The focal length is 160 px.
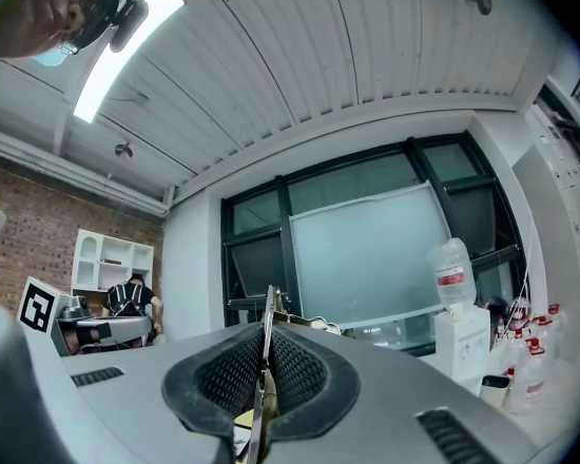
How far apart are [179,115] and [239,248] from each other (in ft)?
5.444

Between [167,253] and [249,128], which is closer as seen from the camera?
[249,128]

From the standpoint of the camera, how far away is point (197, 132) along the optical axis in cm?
142.5

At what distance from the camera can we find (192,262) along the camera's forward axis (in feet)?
5.727

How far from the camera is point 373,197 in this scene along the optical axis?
1589 millimetres

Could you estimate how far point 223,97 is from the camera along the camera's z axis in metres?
1.169

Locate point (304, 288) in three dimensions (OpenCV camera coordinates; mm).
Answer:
(152, 574, 1579)

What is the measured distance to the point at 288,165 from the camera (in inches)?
71.44

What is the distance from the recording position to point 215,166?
190.0cm

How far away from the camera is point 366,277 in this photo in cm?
142.0

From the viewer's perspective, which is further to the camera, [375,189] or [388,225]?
[375,189]

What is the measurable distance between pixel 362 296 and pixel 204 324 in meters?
1.687

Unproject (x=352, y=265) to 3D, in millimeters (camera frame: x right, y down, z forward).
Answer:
(610, 314, 1493)

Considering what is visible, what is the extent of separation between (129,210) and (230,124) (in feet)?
6.254

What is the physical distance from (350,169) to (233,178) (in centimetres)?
142.0

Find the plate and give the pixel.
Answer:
(265, 335)

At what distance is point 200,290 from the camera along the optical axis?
1590 mm
